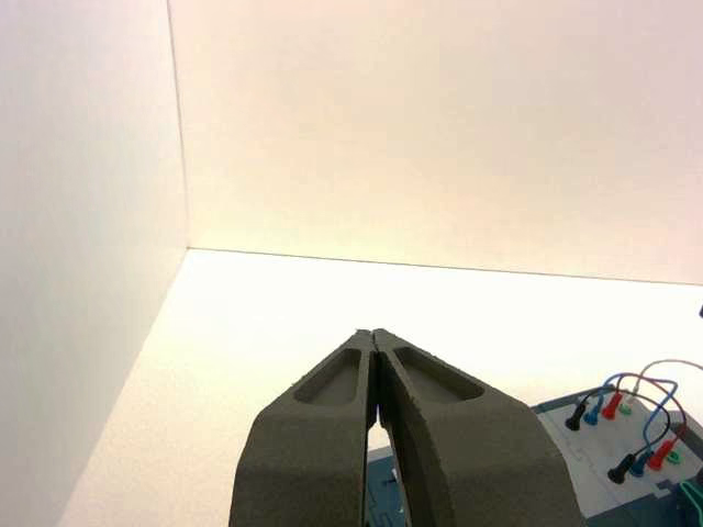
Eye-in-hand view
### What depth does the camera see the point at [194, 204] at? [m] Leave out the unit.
0.753

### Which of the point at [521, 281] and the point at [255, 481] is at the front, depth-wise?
point at [255, 481]

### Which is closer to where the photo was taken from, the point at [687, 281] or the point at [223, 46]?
point at [223, 46]

